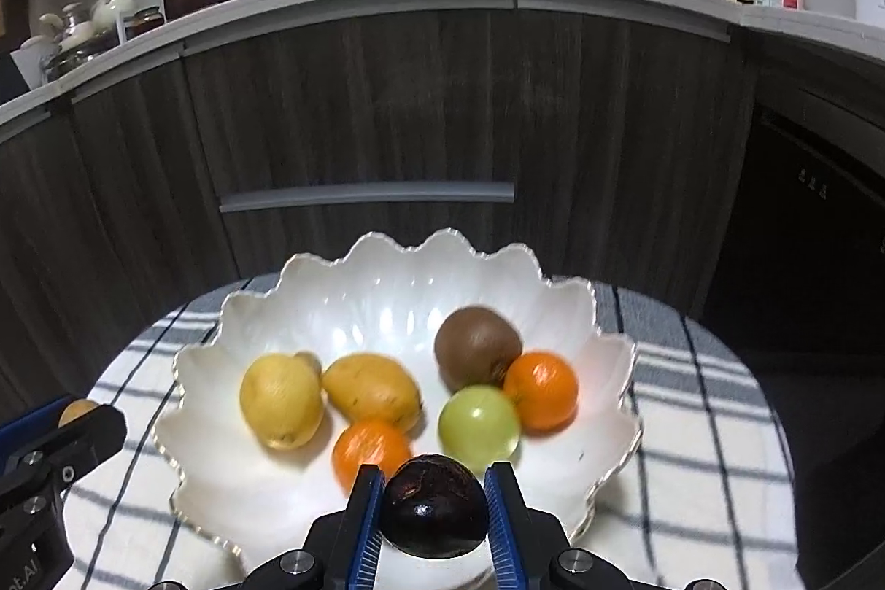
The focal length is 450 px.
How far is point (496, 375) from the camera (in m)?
0.279
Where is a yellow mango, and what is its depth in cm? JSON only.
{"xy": [373, 391], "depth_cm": 27.2}
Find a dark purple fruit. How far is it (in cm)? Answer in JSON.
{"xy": [435, 505], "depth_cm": 9.8}
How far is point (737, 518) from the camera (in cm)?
22.3
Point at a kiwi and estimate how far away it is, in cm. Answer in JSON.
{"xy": [476, 346], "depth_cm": 28.1}
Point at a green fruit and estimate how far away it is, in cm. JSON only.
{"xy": [478, 424], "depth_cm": 24.3}
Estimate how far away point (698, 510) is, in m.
0.233
